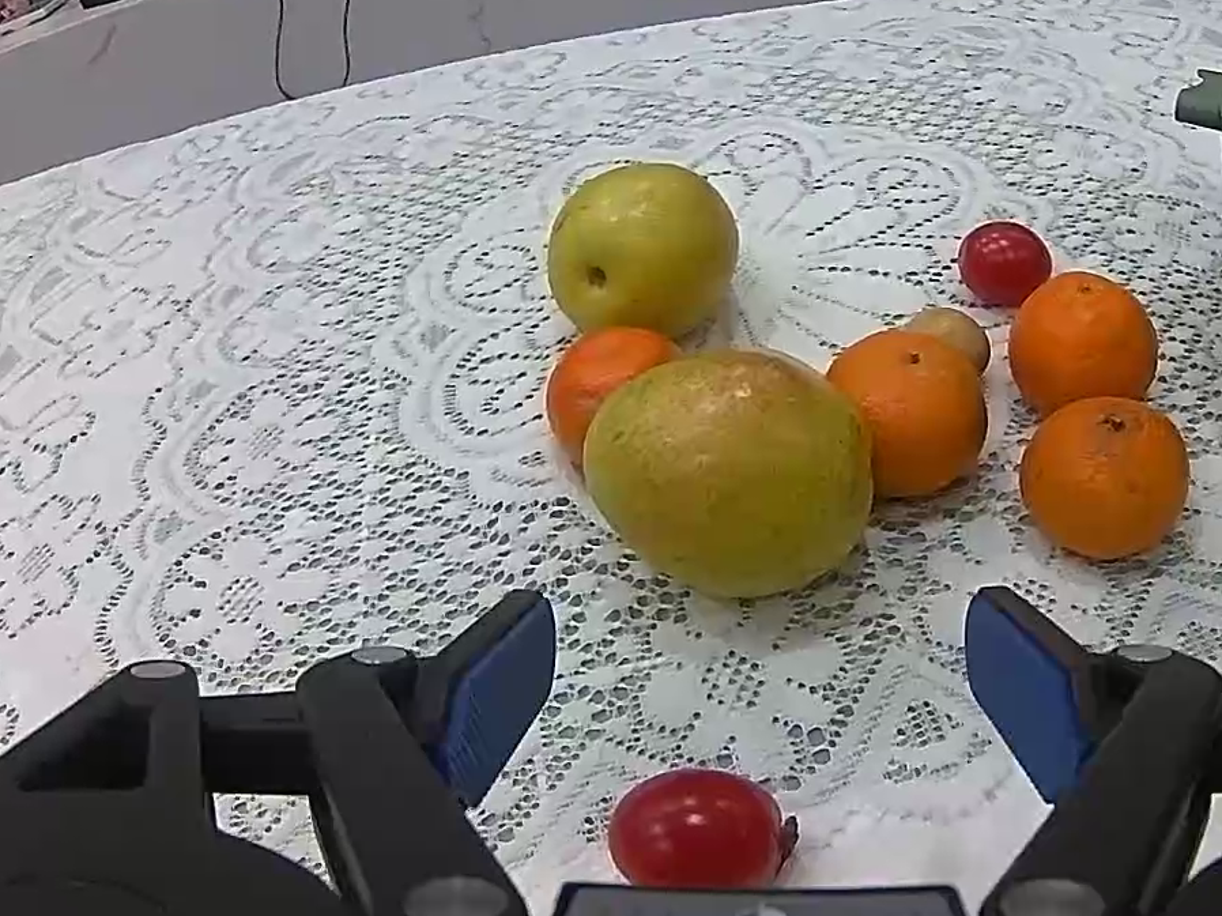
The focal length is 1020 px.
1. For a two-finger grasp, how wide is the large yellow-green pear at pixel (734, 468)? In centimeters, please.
6.6 centimeters
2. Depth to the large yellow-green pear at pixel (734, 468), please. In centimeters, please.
22.2 centimeters
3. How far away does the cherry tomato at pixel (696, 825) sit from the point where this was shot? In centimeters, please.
18.1 centimeters
